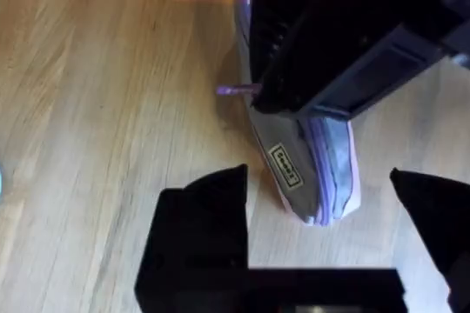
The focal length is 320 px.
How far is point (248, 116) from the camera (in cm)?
33.1
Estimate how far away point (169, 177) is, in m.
0.325
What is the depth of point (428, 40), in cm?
10.4
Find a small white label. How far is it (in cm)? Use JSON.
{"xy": [293, 179], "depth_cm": 27.1}
